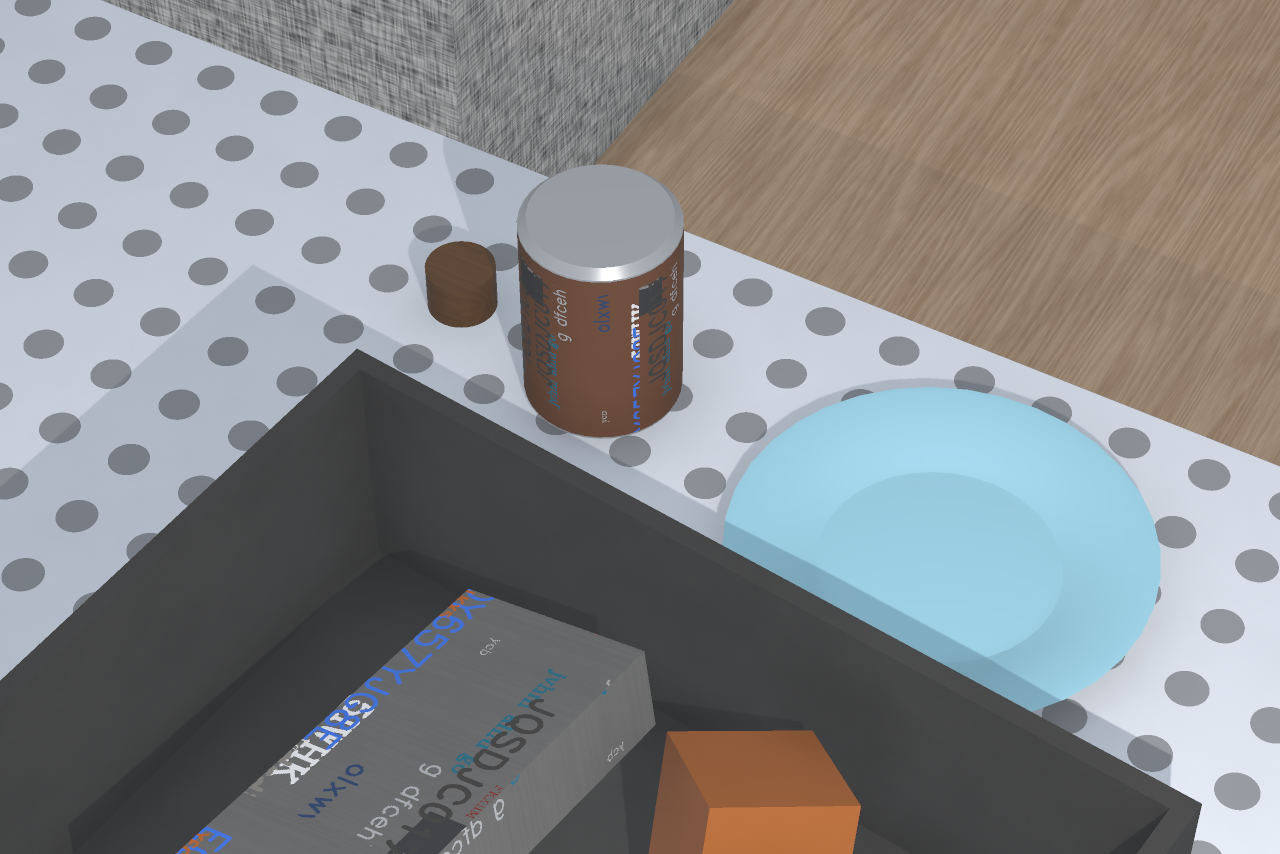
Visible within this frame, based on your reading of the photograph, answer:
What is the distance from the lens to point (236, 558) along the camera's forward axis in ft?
4.133

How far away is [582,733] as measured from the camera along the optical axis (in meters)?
1.168

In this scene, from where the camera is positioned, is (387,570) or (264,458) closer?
(264,458)

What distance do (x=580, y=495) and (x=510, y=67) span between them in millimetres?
1029

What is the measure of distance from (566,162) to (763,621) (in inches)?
47.33

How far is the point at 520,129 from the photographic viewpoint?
89.62 inches

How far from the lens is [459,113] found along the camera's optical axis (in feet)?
7.133

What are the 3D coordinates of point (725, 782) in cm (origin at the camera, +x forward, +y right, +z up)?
(116.3, 3.2, -13.5)

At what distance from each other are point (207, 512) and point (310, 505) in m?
0.076

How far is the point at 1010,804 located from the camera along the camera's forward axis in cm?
118.7

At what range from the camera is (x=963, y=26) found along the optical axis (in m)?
2.542

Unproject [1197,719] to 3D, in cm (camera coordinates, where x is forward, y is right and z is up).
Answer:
(130.2, 23.7, -12.4)

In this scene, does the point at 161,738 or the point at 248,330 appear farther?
the point at 248,330

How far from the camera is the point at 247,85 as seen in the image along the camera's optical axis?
1.577 m

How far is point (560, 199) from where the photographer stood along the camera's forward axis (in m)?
1.360

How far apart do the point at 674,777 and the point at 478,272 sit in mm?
349

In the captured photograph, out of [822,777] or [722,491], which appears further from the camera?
[722,491]
